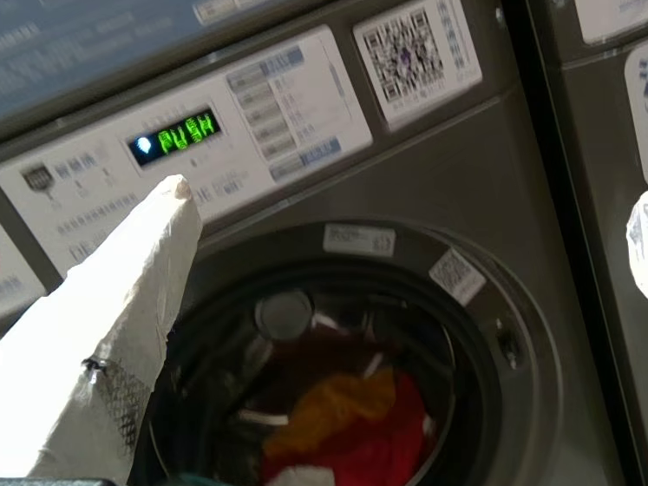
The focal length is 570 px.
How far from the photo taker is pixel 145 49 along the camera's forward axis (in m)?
0.431

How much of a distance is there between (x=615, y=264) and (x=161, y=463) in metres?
0.546

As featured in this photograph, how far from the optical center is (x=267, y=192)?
48.6cm

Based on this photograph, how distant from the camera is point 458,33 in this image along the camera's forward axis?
493 millimetres

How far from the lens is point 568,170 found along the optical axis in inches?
23.42

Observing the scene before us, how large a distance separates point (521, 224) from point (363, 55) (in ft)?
0.797

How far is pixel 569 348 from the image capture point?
648 millimetres

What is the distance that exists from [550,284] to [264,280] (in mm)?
314

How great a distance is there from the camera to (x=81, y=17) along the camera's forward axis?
415 mm

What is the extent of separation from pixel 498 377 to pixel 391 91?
0.385 meters

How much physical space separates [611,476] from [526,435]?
14.4 centimetres

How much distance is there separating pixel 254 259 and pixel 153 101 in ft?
0.602

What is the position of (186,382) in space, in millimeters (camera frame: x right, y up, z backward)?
(-143, -146, -605)

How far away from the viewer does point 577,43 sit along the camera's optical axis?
0.515 metres

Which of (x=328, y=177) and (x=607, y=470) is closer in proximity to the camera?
(x=328, y=177)

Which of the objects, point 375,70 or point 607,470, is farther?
point 607,470

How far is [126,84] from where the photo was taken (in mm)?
437

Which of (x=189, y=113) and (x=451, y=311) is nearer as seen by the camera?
(x=189, y=113)

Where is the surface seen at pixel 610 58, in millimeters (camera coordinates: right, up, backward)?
(269, 174, -512)

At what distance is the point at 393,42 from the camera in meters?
0.479

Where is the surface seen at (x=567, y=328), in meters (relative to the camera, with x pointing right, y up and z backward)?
(0.283, -0.099, -0.638)
